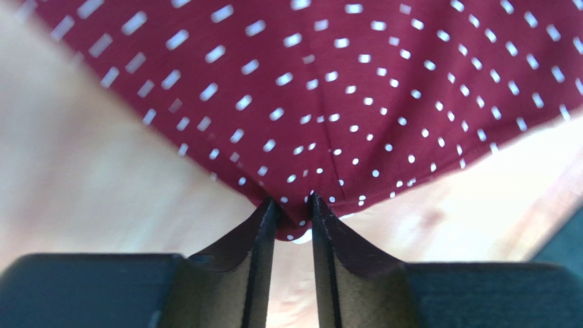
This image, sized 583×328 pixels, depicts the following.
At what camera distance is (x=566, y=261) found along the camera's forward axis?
0.25m

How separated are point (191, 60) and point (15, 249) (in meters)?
0.12

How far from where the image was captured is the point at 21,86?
109mm

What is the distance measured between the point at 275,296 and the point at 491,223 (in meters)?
0.16

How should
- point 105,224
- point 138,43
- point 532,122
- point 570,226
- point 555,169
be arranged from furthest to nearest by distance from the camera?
point 570,226 > point 555,169 > point 532,122 > point 105,224 > point 138,43

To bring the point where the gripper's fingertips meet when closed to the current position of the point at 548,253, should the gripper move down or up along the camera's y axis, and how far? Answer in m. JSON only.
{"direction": "down", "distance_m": 0.052}

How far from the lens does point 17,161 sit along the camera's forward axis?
11.8 cm

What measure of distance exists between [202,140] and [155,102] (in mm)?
24

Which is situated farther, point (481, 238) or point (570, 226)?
point (570, 226)

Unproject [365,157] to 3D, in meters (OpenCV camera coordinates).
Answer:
(0.037, -0.005, 0.154)

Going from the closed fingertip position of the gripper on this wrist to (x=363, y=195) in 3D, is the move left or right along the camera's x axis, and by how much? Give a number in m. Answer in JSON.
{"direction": "right", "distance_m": 0.038}

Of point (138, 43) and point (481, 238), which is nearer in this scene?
point (138, 43)

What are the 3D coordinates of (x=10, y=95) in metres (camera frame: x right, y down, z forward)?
(-0.106, -0.026, 0.109)

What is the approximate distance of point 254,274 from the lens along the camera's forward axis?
0.249 ft

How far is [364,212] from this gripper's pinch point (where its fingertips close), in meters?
0.05

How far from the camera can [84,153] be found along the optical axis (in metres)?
0.12

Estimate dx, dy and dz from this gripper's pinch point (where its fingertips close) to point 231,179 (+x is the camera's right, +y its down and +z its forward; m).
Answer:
(-0.030, -0.013, -0.008)

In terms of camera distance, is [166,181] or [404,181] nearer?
[166,181]

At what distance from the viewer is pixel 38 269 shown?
0.03 metres

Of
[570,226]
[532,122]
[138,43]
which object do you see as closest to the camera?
[138,43]

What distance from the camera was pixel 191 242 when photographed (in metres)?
0.15

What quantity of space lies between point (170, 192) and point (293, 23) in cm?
9.3

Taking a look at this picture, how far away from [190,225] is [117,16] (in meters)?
0.10

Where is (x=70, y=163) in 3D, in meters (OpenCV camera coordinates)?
(-0.095, -0.001, 0.123)

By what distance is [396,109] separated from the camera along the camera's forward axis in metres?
0.15

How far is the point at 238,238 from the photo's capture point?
0.09m

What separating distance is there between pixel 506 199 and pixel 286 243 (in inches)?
6.28
